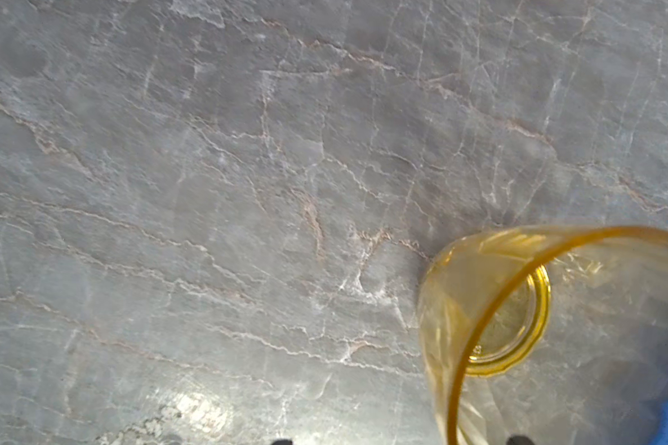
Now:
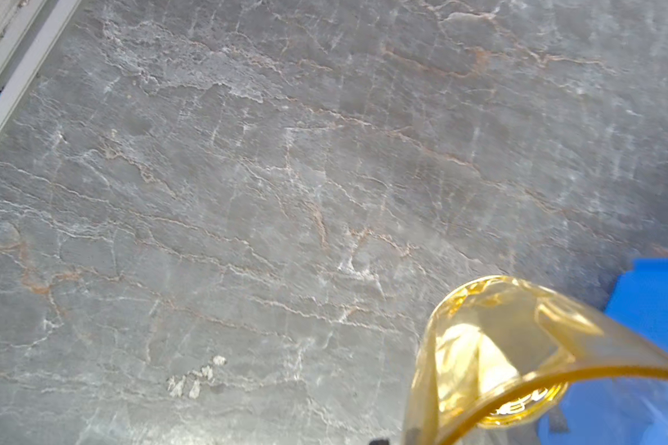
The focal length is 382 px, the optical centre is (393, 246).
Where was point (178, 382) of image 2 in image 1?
[113, 441]
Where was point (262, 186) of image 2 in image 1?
[226, 164]
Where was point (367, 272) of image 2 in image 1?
[382, 294]
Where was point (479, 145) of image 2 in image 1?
[557, 107]
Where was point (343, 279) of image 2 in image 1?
[347, 303]
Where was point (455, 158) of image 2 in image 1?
[520, 125]
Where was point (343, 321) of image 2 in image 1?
[346, 362]
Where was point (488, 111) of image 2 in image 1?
[576, 52]
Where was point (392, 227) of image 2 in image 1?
[420, 229]
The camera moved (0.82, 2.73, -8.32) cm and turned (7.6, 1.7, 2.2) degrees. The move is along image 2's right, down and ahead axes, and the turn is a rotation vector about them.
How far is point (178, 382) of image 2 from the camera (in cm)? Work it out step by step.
In image 1: (113, 441)
Lens distortion: small, but non-square pixels can throw off triangulation
Estimated depth ≈ 23.4 cm
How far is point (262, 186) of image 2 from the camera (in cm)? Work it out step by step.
In image 1: (226, 164)
Lens distortion: small
Without the rotation = (226, 164) rotated by (-7.6, -1.7, -2.2) degrees = (213, 222)
Shift in x = 213 - 262 = -49 px
Pixels from centre = 213 - 393 = -180 px
Depth = (focal length × move right - pixels from centre × move ahead) / shift = (382 × 0.82 - (-180) × (-8.32)) / (-49) = (313.24 - 1497.6) / (-49) = -1184.36 / (-49) = 24.2 cm
